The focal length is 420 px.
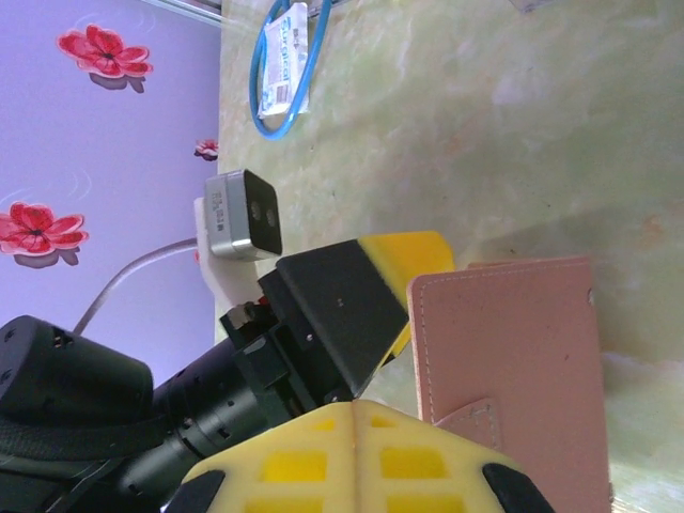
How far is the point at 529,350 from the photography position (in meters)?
0.146

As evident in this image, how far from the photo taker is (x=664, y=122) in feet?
0.565

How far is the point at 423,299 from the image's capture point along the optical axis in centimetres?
12.2

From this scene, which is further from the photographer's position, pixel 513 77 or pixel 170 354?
pixel 170 354

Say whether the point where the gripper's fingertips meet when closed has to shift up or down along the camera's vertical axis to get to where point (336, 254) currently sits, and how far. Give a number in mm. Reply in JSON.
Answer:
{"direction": "up", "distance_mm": 37}

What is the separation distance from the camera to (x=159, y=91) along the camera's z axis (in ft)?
2.132

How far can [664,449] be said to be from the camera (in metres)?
0.170

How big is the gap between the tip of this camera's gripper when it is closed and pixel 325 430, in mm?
18

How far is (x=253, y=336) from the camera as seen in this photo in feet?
0.584

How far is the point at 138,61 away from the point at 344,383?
667 millimetres

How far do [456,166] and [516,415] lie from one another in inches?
6.47

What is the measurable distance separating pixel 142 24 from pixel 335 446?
75.2 centimetres

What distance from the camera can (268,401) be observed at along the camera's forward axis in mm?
169

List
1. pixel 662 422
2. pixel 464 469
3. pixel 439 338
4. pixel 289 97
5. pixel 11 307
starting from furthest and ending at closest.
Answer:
pixel 11 307
pixel 289 97
pixel 662 422
pixel 439 338
pixel 464 469

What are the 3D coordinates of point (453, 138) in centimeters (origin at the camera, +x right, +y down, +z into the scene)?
(6.9, -7.5, 26.2)

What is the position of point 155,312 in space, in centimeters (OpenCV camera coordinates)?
(-29.4, 8.6, 64.4)

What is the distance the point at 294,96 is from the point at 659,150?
0.309 meters

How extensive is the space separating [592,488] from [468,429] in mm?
74

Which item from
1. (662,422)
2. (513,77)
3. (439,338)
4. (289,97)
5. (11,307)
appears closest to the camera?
(439,338)

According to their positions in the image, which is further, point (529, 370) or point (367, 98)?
point (367, 98)

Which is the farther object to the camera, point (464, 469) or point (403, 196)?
point (403, 196)

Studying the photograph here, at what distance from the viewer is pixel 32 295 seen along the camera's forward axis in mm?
553

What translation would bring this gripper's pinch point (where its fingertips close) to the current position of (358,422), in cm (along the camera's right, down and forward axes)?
(0.1, -0.5, -1.4)

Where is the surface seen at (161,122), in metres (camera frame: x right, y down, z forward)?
(-0.288, -0.212, 0.651)

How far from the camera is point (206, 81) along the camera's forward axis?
692 mm

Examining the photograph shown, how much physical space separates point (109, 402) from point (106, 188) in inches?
20.88

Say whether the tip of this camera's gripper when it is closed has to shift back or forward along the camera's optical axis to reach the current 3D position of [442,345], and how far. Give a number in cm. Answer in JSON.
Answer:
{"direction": "forward", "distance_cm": 3.1}
